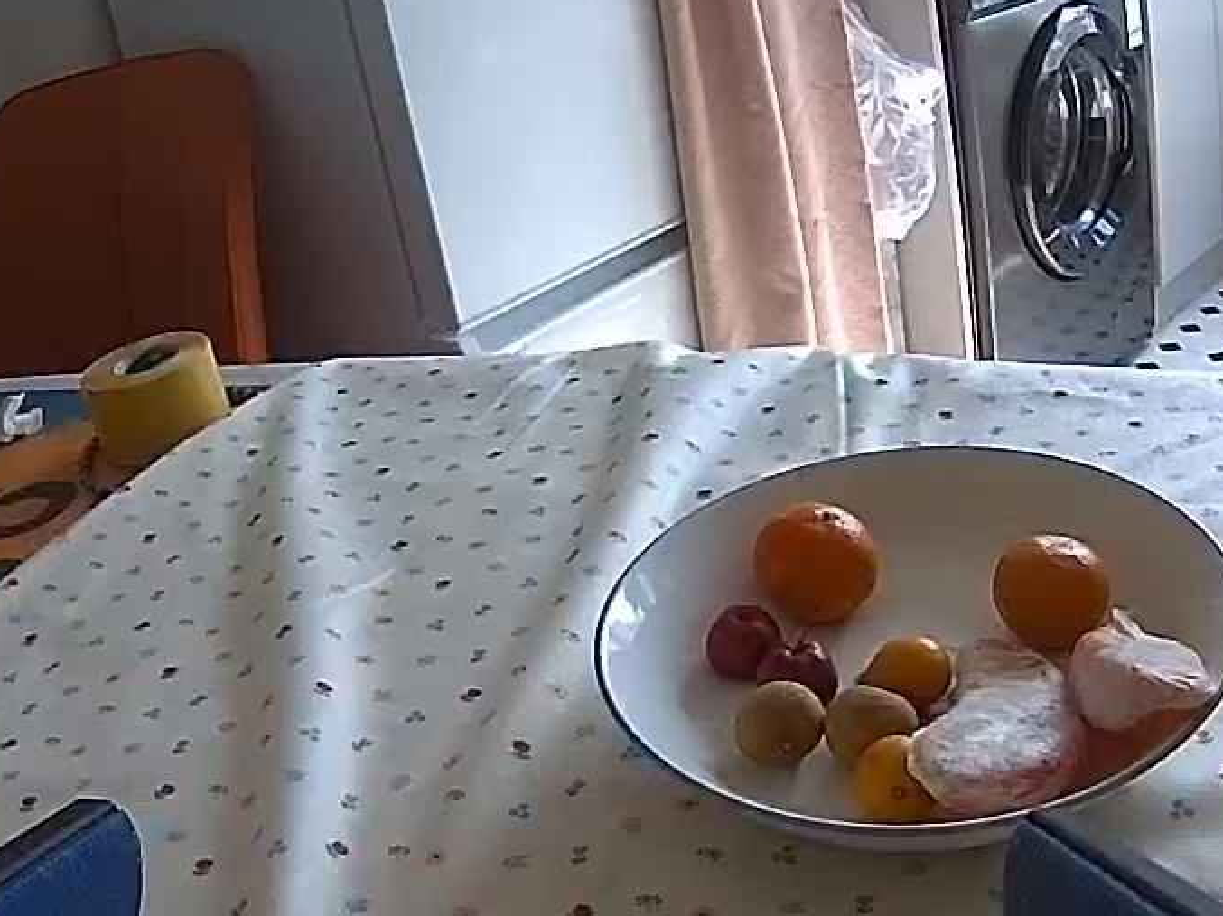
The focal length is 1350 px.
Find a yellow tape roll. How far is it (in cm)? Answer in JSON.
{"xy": [159, 385], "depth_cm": 73.5}
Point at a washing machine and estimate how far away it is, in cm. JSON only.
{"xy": [1043, 9], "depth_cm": 183.7}
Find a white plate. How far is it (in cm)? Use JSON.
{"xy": [942, 515], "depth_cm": 49.0}
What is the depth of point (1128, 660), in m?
0.36
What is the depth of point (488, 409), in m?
0.71
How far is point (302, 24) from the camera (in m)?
1.23
